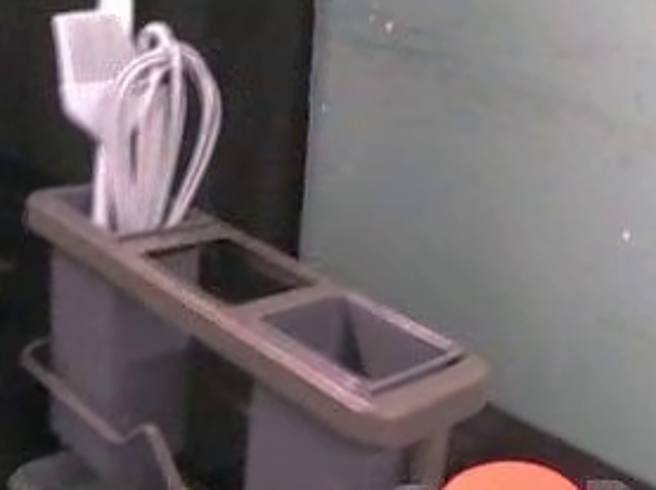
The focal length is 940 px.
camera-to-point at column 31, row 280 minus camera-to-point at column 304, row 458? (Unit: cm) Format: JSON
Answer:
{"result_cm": 40.0}
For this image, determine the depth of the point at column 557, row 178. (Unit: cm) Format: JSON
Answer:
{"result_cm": 89.4}
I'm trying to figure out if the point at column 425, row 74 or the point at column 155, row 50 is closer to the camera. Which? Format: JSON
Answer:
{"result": "point at column 155, row 50"}
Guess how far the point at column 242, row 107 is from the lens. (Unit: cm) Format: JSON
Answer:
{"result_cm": 108.8}
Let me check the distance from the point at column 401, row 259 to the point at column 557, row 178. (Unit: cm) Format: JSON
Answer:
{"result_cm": 23.5}
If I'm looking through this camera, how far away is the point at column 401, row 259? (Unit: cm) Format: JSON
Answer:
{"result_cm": 106.5}
